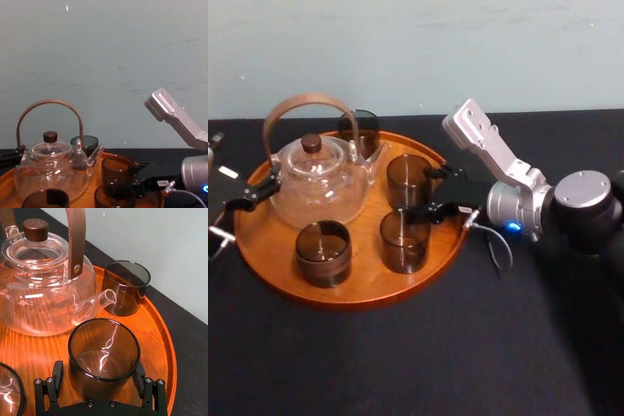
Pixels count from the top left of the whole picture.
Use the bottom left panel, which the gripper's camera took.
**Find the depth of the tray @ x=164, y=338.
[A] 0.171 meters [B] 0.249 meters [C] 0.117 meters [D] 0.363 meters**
B

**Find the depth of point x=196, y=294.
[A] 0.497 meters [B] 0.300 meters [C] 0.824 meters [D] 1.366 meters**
B

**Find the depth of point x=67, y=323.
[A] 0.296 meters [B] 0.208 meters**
B

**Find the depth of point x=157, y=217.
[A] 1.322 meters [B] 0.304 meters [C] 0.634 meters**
B

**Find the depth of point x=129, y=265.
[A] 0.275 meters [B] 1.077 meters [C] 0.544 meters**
A

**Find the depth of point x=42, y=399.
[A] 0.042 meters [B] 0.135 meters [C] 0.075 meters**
B

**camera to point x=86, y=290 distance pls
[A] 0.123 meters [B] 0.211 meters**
B

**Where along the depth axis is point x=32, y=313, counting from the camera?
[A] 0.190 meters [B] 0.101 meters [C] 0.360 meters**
A

